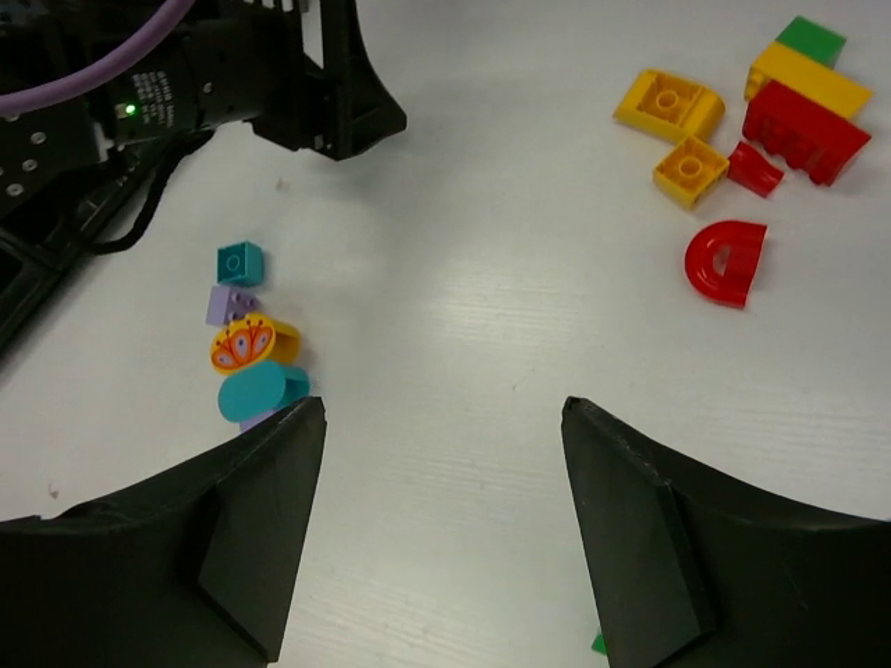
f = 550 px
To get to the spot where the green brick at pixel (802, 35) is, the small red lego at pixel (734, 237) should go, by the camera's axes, 3.8cm to the right, 11.6cm up and 0.4cm back.
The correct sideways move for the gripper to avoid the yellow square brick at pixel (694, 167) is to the left.
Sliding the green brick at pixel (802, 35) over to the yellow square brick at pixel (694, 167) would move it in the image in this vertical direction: down.
